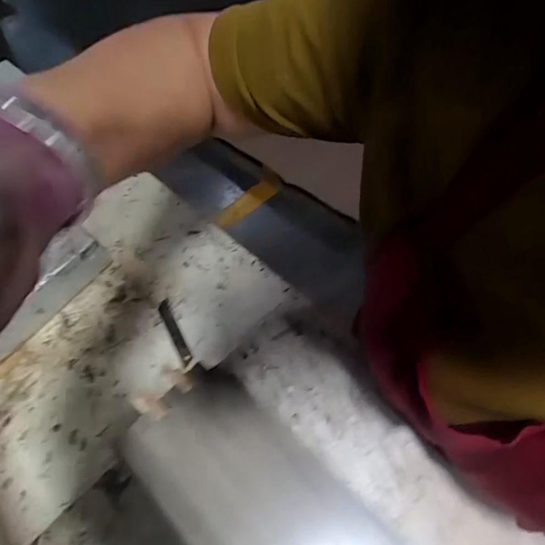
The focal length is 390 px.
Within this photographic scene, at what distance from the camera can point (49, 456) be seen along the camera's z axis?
441 millimetres

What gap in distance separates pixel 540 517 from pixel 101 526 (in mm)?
386

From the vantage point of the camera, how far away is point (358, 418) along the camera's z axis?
0.432 metres

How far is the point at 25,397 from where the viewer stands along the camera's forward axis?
18.77 inches

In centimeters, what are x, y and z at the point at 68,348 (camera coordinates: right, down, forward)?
(-27.0, 10.1, 50.9)

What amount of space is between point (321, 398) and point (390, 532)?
14.1 centimetres

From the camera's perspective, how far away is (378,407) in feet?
1.438

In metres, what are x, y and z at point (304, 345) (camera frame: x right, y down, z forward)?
(0.039, 0.091, 0.478)

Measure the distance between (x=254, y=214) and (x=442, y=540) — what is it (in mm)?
1523

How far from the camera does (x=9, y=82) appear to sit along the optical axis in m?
0.690

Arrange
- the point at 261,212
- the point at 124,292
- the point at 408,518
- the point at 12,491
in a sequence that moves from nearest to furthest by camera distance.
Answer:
1. the point at 408,518
2. the point at 12,491
3. the point at 124,292
4. the point at 261,212

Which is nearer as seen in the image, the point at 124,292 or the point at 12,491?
the point at 12,491

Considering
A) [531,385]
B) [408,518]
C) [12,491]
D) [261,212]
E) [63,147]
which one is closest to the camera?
[63,147]

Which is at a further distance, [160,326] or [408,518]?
[160,326]

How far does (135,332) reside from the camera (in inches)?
20.41

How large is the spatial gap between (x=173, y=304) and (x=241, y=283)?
100 mm

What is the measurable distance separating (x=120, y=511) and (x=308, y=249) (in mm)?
1513

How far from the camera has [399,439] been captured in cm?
42.1

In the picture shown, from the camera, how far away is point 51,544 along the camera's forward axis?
1.243ft

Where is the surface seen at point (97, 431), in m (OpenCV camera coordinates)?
(-0.206, 0.188, 0.453)

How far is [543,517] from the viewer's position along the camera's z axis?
0.762 ft

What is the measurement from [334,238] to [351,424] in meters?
1.436

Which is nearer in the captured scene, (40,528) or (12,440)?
(40,528)
